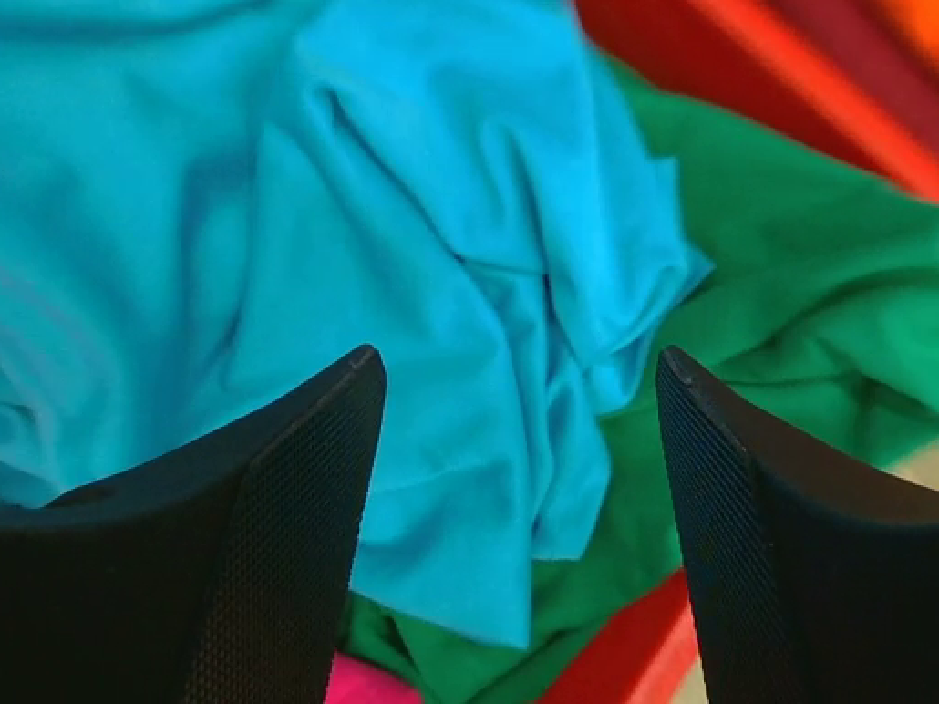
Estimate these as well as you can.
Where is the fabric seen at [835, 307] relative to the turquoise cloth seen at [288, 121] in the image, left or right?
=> right
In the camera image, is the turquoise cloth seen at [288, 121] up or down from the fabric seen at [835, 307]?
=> up
